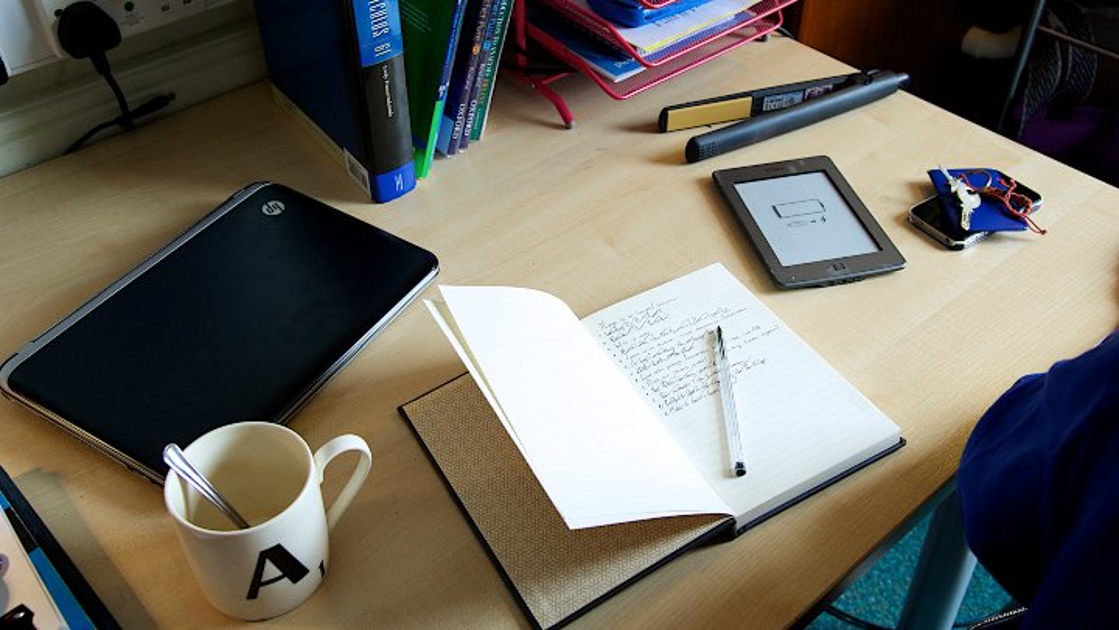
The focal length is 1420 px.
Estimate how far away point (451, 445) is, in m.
0.965
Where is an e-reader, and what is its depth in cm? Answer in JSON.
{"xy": [807, 223], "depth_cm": 114.0}
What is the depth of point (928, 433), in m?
0.985
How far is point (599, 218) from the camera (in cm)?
115.8
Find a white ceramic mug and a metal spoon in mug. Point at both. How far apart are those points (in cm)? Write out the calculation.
White ceramic mug: at (268, 511), depth ≈ 89.8 cm
Metal spoon in mug: at (201, 483), depth ≈ 84.1 cm
Offset across the image ≈ 3.7 cm
Depth offset = 89.8 - 84.1 = 5.7 cm
Total distance = sqrt(offset across the image^2 + depth offset^2) = sqrt(3.7^2 + 5.7^2) = 6.8 cm
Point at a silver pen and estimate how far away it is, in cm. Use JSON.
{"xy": [729, 406], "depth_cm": 98.5}
